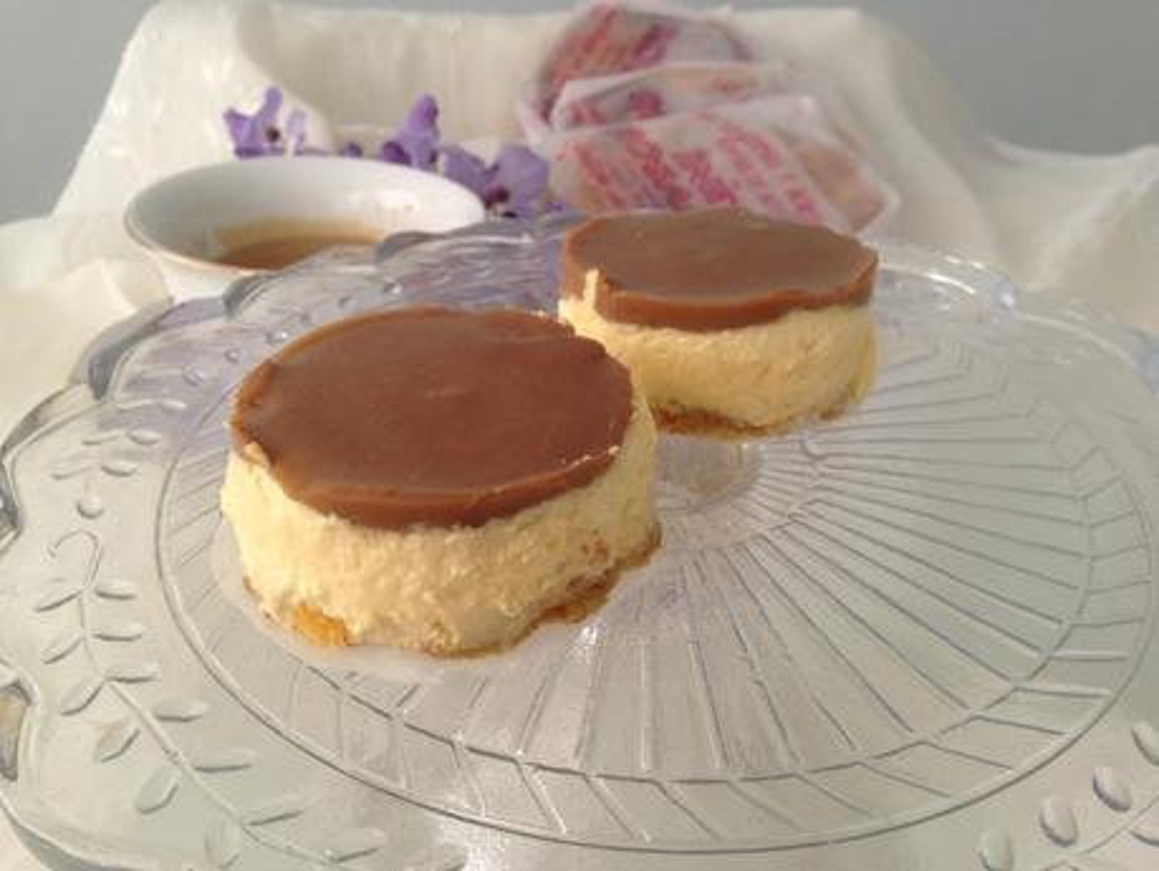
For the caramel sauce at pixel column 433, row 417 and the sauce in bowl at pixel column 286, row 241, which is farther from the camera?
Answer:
the sauce in bowl
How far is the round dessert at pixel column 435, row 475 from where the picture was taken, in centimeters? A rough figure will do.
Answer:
about 40 cm
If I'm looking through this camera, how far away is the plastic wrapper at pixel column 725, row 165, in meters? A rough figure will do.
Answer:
about 0.64 m
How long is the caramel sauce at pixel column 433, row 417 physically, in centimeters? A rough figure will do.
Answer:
about 8 cm
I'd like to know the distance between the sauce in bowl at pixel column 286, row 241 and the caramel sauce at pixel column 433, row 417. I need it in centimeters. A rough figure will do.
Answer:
about 16 cm
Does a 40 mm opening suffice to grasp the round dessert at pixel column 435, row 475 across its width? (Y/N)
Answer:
N
